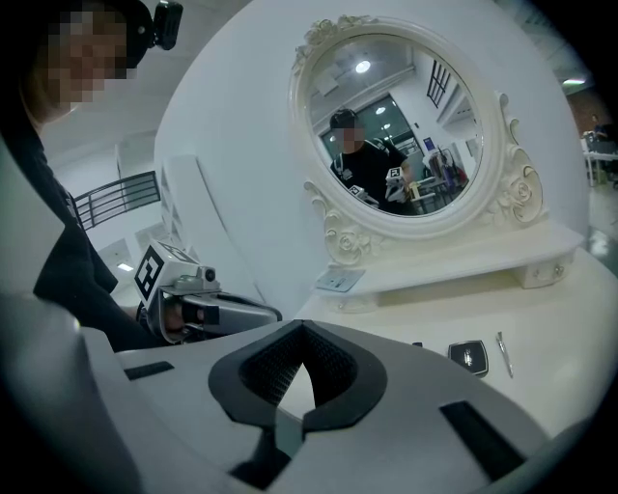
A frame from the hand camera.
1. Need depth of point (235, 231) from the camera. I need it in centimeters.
Point (235, 231) sits about 85.3 centimeters away.
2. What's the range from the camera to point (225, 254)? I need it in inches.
I'd say 34.7 inches.
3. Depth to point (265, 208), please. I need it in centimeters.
Close to 64.6 centimeters.
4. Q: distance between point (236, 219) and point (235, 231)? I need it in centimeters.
I get 8.5 centimeters.
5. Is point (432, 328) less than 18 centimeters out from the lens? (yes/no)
no
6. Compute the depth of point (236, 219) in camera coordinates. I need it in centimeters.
About 80.3 centimeters.
